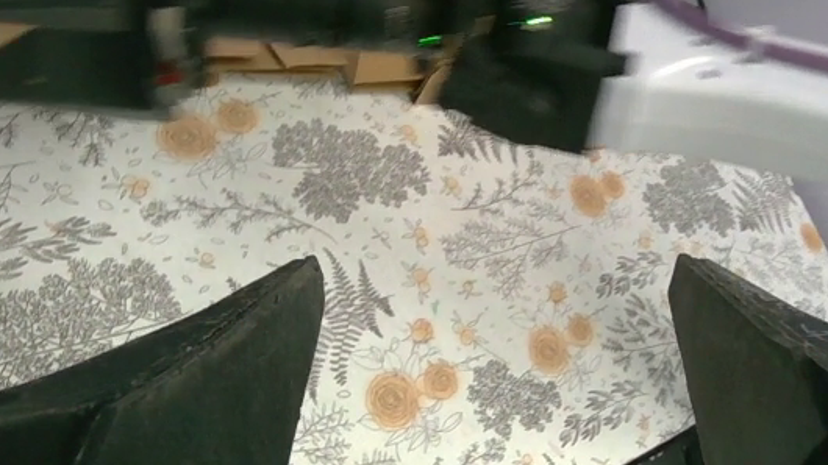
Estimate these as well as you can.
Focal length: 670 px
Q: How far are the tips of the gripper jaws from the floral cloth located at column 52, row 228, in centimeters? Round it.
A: 38 centimeters, roughly.
